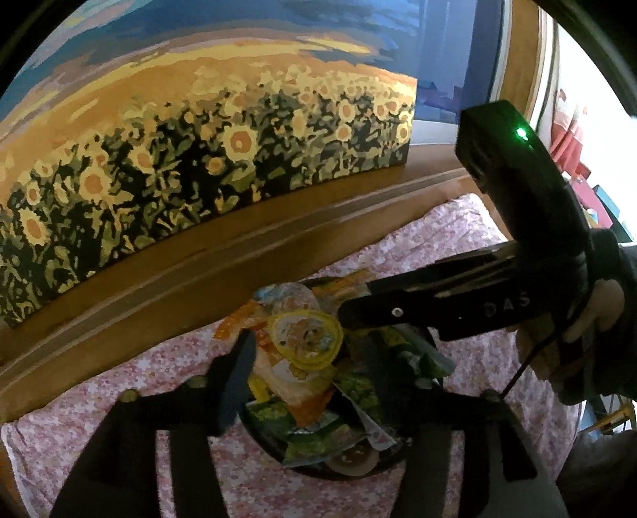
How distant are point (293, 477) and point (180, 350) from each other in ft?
0.43

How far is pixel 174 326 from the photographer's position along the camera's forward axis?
0.554ft

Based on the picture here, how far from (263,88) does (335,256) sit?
0.17m

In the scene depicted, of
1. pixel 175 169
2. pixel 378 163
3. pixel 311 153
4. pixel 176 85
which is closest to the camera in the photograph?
pixel 176 85

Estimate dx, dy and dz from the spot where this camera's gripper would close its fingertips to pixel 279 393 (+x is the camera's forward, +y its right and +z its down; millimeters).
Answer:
(1, -17, 37)

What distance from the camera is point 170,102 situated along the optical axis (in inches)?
4.29

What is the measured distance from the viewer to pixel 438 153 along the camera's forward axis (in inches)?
13.77

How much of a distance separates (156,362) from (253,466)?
0.11 m

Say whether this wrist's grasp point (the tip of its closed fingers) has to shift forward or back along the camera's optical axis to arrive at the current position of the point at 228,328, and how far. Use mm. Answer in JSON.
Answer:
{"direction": "forward", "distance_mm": 38}

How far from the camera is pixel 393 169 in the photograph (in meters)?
0.27

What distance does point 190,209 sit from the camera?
0.17 metres

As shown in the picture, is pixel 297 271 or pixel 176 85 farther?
pixel 297 271

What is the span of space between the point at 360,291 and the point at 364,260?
70 mm

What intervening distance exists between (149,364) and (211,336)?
60mm

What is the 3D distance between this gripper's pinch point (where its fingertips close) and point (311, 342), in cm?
1.9

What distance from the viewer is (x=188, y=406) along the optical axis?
67mm

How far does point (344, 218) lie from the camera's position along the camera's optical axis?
0.697 feet

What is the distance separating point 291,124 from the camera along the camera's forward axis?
17.0 cm

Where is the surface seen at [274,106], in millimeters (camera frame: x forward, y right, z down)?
(152, -26, -125)

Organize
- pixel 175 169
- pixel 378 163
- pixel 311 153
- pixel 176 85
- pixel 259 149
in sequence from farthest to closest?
pixel 378 163 → pixel 311 153 → pixel 259 149 → pixel 175 169 → pixel 176 85

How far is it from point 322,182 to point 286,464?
0.778 feet

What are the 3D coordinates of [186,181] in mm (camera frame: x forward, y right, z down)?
(151, -88, -65)

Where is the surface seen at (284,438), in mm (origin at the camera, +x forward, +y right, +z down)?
(130, -15, 107)

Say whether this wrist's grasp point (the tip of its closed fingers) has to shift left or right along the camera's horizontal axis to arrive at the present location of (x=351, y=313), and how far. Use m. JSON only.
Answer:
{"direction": "right", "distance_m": 0.025}

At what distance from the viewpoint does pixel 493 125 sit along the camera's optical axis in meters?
0.07

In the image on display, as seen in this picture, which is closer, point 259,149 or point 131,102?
point 131,102

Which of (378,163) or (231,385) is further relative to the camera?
(378,163)
